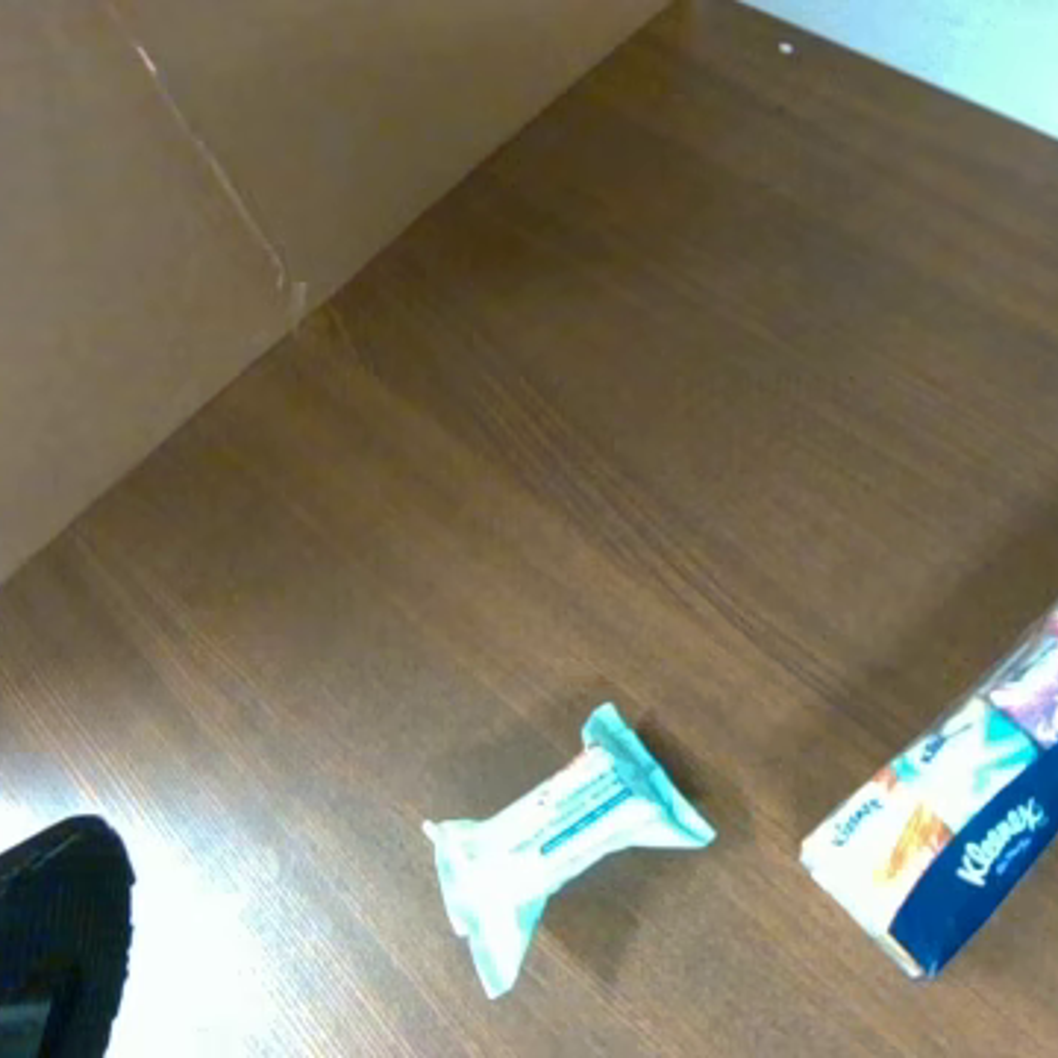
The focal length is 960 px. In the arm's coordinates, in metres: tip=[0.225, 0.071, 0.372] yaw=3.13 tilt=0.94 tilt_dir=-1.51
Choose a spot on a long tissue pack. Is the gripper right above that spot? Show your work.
Long tissue pack: at (933, 839)
Spot straight below the gripper: (744, 988)
Gap right in the picture ≈ 0.083 m
Gap up in the picture ≈ 0.056 m
Picture right, in the arm's axes = (cos(yaw), sin(yaw)) = (cos(3.13), sin(3.13)) = (-1.000, 0.012)
Picture up, in the arm's axes = (-sin(yaw), cos(yaw)) = (-0.012, -1.000)
Move = gap right · picture right + gap up · picture up = 0.083 · (-1.000, 0.012) + 0.056 · (-0.012, -1.000) = (-0.084, -0.055) m
Goal = tip + move = (0.225, 0.071) + (-0.084, -0.055) = (0.141, 0.016) m
Length of the move = √((-0.084)² + (-0.055)²) = 0.100 m
Lined up (within 0.02 m)? 0.100 ≥ 0.02, so no
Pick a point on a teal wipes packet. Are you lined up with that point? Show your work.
Teal wipes packet: at (606, 806)
Spot straight below the gripper: (744, 988)
Gap right in the picture ≈ -0.060 m
Gap up in the picture ≈ 0.074 m
Picture right, in the arm's axes = (cos(yaw), sin(yaw)) = (cos(3.13), sin(3.13)) = (-1.000, 0.012)
Picture up, in the arm's axes = (-sin(yaw), cos(yaw)) = (-0.012, -1.000)
Move = gap right · picture right + gap up · picture up = -0.060 · (-1.000, 0.012) + 0.074 · (-0.012, -1.000) = (0.059, -0.075) m
Goal = tip + move = (0.225, 0.071) + (0.059, -0.075) = (0.284, -0.004) m
Length of the move = √(0.059² + (-0.075)²) = 0.095 m
Lined up (within 0.02 m)? 0.095 ≥ 0.02, so no
